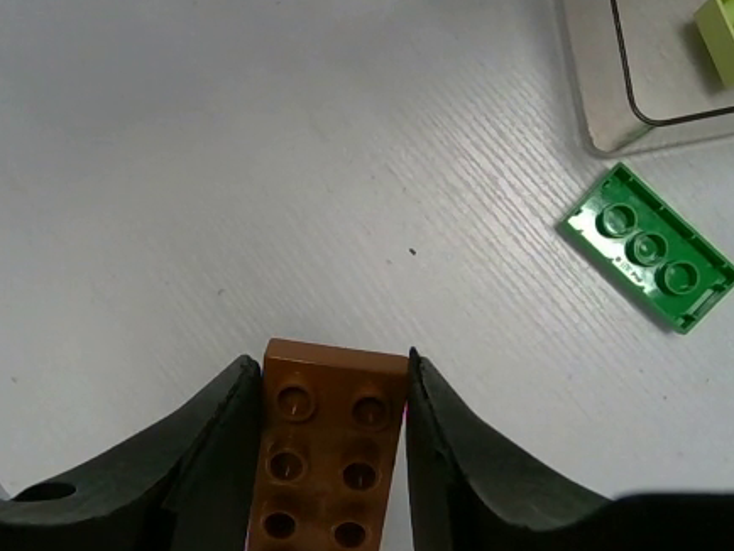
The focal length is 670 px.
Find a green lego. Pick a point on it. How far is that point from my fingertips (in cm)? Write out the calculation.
Where the fingertips would meet: pixel (334, 372), depth ≈ 14.9 cm
Green lego: pixel (645, 247), depth ≈ 25.8 cm
Forward = object depth − fingertip depth = 25.8 − 14.9 = 10.9 cm
Right of the fingertips ≈ 11.7 cm
Down from the fingertips ≈ -3.7 cm
Straight-line distance = √(forward² + right² + down²) = √(10.9² + 11.7² + (-3.7)²) = 16.4 cm
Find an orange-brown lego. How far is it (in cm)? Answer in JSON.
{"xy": [334, 399], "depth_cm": 14.0}
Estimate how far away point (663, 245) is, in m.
0.254
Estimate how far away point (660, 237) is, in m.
0.253
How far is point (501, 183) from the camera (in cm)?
26.8
